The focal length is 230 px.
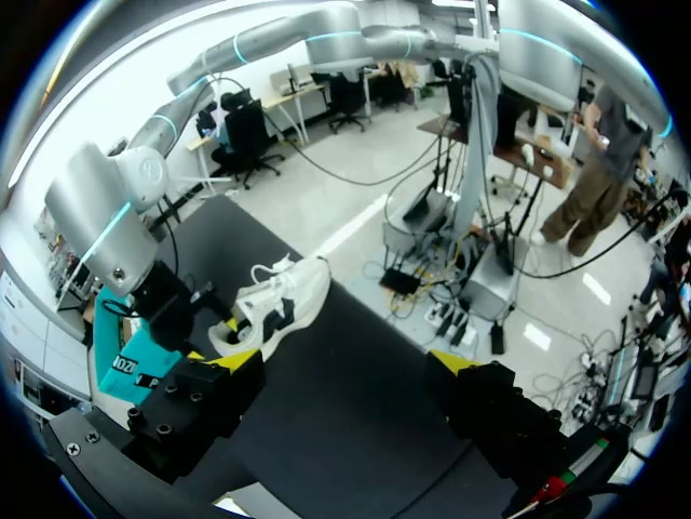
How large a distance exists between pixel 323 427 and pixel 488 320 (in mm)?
1001

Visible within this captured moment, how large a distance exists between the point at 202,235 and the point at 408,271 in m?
1.02

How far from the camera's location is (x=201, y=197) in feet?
8.19

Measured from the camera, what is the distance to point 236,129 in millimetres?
1765

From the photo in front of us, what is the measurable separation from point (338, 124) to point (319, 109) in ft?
2.28

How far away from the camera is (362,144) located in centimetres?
256.7

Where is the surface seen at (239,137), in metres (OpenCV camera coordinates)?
(-1.084, -1.291, 1.868)

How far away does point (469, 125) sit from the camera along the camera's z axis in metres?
0.59

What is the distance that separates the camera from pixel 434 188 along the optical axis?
128.6 centimetres

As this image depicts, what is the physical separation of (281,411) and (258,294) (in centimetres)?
22.7

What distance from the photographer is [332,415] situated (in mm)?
338

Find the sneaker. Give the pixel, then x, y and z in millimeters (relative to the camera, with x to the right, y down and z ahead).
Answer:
(283,306), at (-117, 76, 410)

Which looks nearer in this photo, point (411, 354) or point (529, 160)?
point (411, 354)

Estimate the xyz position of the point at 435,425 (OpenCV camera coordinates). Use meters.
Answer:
(0.153, 0.272, 0.297)

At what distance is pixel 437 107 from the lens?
11.115ft

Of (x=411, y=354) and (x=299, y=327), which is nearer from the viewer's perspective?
(x=411, y=354)

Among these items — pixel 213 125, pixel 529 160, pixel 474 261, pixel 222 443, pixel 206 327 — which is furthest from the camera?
pixel 213 125

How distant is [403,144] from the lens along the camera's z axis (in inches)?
96.37
